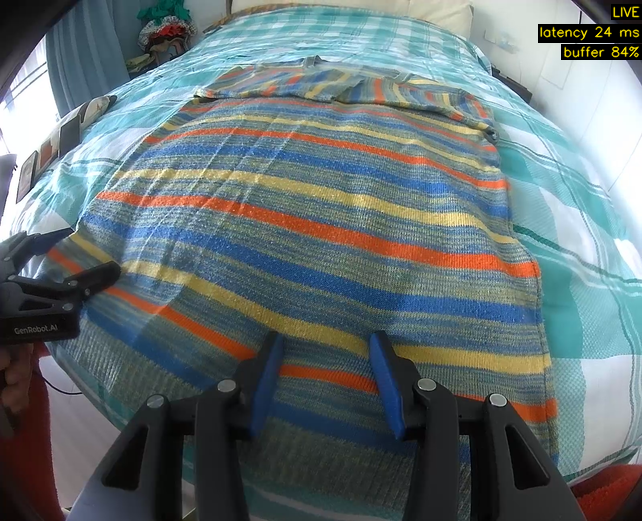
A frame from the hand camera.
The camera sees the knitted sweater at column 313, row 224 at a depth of 12.6 centimeters.
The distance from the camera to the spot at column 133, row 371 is 8.2 centimeters.
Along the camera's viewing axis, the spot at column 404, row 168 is 15.4 centimeters out.
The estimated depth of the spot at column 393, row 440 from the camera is 8.2 centimeters.
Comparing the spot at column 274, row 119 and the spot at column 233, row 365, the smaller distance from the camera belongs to the spot at column 233, row 365.
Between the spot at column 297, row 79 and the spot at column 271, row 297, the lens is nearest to the spot at column 271, row 297.
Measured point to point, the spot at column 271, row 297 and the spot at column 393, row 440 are 8.4 centimeters apart.
